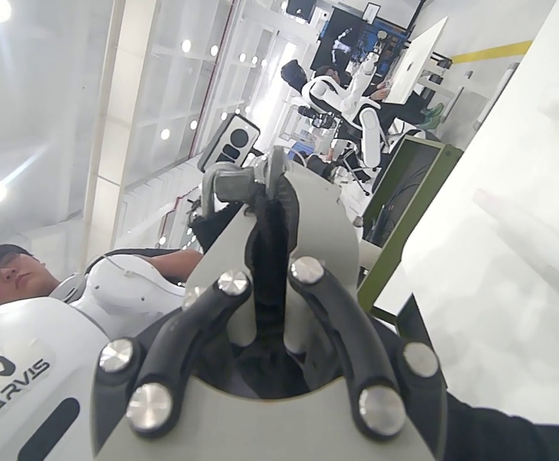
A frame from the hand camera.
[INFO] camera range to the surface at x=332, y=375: 78 millimeters
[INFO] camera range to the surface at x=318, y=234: 104 millimeters
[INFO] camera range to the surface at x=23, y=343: 310 millimeters
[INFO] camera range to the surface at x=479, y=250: 424 millimeters
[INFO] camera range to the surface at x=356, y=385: 65 millimeters
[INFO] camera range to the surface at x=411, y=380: 70 millimeters
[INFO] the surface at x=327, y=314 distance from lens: 79 millimeters
